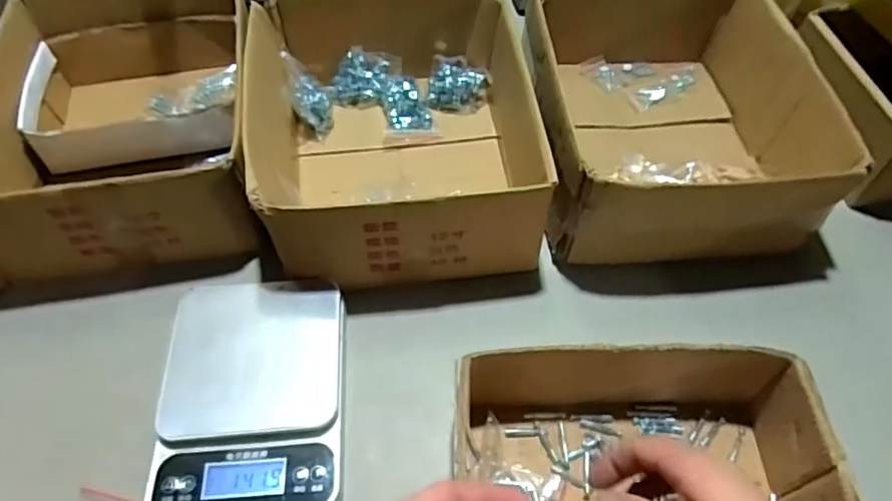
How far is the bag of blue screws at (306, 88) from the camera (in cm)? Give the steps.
Edges: (283, 48), (322, 139)
True span ≈ 11.2 cm
Apparent span = √((322 - 283)² + (139 - 48)²) = 99 px
Focal length ≈ 600 px
Depth = focal length · true span / apparent span = 600 · 11.2 / 99 = 67.9 cm
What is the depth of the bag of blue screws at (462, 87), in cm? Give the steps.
Edges: (428, 83), (490, 83)
True span ≈ 7.4 cm
Apparent span = 490 - 428 = 62 px
Depth = focal length · true span / apparent span = 600 · 7.4 / 62 = 71.6 cm
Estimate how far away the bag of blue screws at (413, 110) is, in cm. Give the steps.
Edges: (408, 76), (408, 138)
True span ≈ 7.4 cm
Apparent span = 138 - 76 = 62 px
Depth = focal length · true span / apparent span = 600 · 7.4 / 62 = 71.6 cm
